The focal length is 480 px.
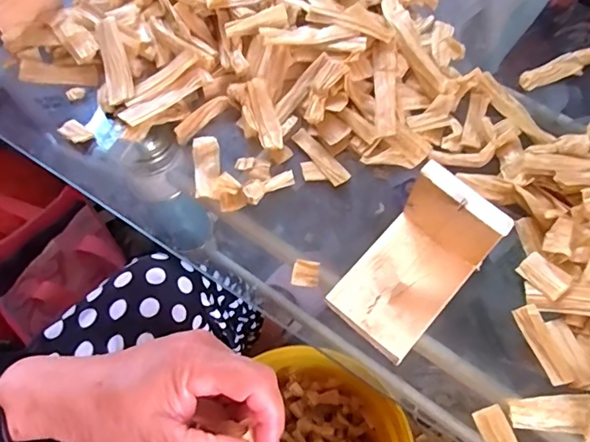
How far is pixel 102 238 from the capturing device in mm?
710

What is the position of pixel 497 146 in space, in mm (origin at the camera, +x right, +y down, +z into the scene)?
(193, -71, 458)

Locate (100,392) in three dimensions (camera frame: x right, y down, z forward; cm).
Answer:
(-9.7, 8.6, 24.0)

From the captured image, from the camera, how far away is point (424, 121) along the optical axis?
475 millimetres

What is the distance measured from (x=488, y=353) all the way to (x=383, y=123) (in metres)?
0.462

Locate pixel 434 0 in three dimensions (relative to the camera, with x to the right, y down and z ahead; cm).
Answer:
(16.0, -25.2, 55.1)

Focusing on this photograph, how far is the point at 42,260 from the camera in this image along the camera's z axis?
61.9 centimetres

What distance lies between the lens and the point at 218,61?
1.618 ft

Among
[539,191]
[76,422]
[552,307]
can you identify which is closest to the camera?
[76,422]

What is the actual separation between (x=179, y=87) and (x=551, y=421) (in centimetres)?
43.0

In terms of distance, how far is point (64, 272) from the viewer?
653 millimetres

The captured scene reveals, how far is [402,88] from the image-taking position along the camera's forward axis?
494mm

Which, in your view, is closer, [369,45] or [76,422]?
[76,422]

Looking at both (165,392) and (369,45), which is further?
(369,45)

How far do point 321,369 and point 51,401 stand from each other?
463 mm

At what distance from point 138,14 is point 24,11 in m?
0.125

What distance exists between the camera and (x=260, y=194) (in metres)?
0.435

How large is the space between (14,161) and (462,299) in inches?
29.88

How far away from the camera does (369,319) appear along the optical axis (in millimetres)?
384

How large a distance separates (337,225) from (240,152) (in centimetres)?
12.8

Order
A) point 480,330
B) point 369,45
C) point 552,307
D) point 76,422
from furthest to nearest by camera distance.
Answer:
point 480,330
point 369,45
point 552,307
point 76,422

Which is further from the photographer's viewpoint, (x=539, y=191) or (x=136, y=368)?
(x=539, y=191)

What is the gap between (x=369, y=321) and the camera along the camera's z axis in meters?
0.383
